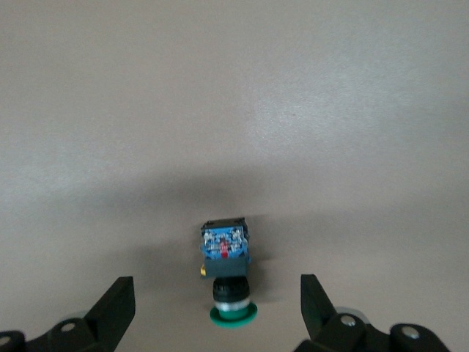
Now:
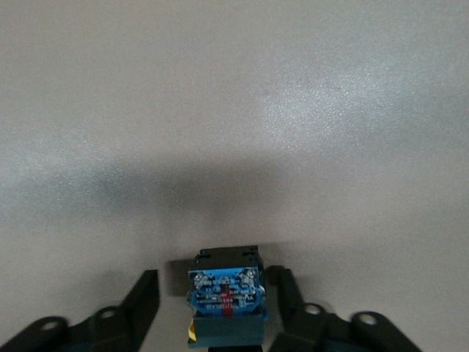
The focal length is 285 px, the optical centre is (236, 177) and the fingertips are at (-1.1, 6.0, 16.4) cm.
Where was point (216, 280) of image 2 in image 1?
[217, 235]
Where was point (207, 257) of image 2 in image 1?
[211, 224]
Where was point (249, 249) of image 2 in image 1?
[238, 219]
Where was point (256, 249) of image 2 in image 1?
[243, 219]
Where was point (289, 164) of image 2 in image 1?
[263, 164]
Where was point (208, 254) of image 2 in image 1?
[212, 222]
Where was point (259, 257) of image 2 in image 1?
[245, 223]
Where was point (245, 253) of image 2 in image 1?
[235, 221]
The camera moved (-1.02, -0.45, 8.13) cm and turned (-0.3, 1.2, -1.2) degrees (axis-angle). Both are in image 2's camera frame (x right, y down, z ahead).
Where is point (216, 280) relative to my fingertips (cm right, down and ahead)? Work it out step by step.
In image 1: (217, 235)
Lens distortion: small
Corrected for the turn = (217, 235) rotated by (0.3, -1.2, 1.2) degrees = (210, 233)
Shift in y = 233 - 280 = -47 px
Pixels from centre = 233 - 177 = 56 px
Depth = (focal length · move down - pixels from centre · move ahead) / shift = (285 · (-0.45) - 56 · 8.13) / (-47) = (-128.25 - 455.28) / (-47) = -583.53 / (-47) = 12.4 cm
Right of the camera = (x - centre x) · depth / focal length = (216 - 236) · 12.4 / 285 = -0.9 cm
Down from the camera = (y - centre y) · depth / focal length = (280 - 177) · 12.4 / 285 = 4.5 cm
Offset = (right, down, depth) - fingertips = (-0.9, 4.5, 12.4) - (-1.1, 6.0, 16.4) = (0.2, -1.5, -4.0) cm
Between the fingers? no
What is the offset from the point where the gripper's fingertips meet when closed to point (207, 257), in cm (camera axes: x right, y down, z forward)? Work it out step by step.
In image 1: (211, 224)
Lens distortion: small
Corrected for the turn = (211, 224) rotated by (0.3, -1.2, 1.2) degrees = (204, 222)
Shift in y = 222 - 257 = -35 px
Pixels from centre = 222 - 177 = 45 px
Depth = (focal length · move down - pixels from centre · move ahead) / shift = (285 · (-0.45) - 45 · 8.13) / (-35) = (-128.25 - 365.85) / (-35) = -494.1 / (-35) = 14.1 cm
Right of the camera = (x - centre x) · depth / focal length = (207 - 236) · 14.1 / 285 = -1.4 cm
Down from the camera = (y - centre y) · depth / focal length = (257 - 177) · 14.1 / 285 = 4.0 cm
Offset = (right, down, depth) - fingertips = (-1.4, 4.0, 14.1) - (-1.1, 6.0, 16.4) = (-0.3, -2.0, -2.3) cm
Between the fingers? no
